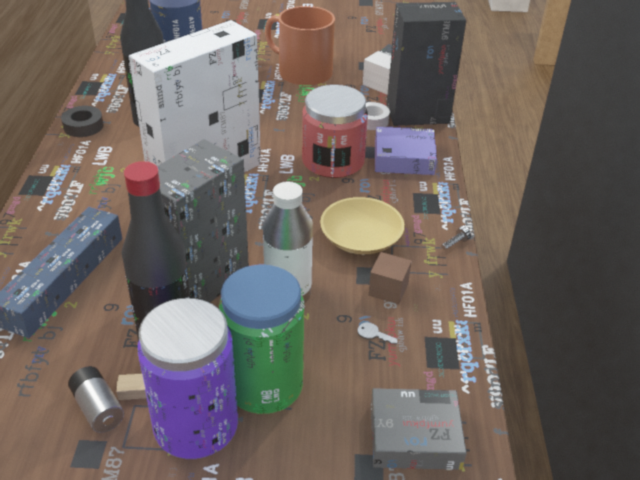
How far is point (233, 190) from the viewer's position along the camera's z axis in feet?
2.708

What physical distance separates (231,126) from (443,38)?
334 mm

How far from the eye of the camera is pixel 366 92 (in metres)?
1.260

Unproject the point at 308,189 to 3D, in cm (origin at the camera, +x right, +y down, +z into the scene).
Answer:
(-1.6, -6.9, 105.4)

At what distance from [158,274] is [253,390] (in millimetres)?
144

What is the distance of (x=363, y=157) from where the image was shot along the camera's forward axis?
1081 millimetres

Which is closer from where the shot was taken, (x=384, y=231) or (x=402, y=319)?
(x=402, y=319)

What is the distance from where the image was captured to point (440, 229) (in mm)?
996

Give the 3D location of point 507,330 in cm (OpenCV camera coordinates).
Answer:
(45.9, 22.2, 187.9)

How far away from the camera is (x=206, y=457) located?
728mm

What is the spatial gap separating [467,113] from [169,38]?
1.661 meters

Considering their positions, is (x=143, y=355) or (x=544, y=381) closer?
(x=143, y=355)

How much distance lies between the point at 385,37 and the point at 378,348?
76.1cm

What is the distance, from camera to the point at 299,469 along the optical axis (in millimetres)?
721

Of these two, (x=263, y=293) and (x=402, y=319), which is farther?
(x=402, y=319)

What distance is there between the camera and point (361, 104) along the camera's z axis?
3.381 ft

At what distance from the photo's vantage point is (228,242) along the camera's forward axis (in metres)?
0.860
